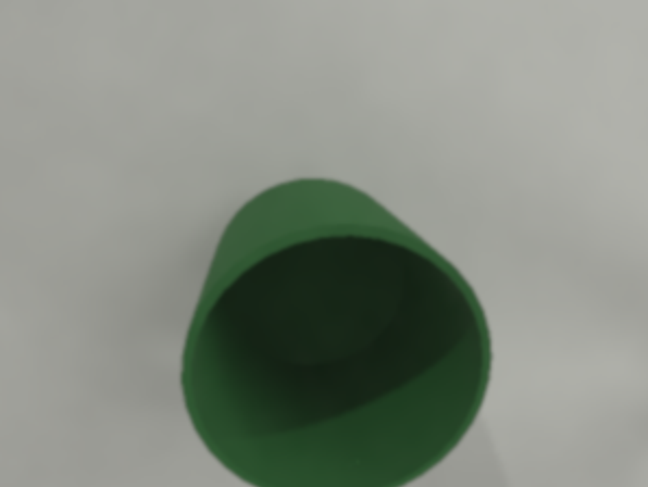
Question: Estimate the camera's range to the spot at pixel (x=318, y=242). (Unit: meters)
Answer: Roughly 0.236 meters from the viewpoint.

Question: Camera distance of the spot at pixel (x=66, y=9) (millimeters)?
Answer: Roughly 202 millimeters from the viewpoint.

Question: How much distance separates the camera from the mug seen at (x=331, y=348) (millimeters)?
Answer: 249 millimeters or so.

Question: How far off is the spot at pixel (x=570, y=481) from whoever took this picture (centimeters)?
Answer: Roughly 29.4 centimeters.

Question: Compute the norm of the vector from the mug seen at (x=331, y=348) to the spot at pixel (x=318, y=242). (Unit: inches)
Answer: Estimated: 2.1 inches.

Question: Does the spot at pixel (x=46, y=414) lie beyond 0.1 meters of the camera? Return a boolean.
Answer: true

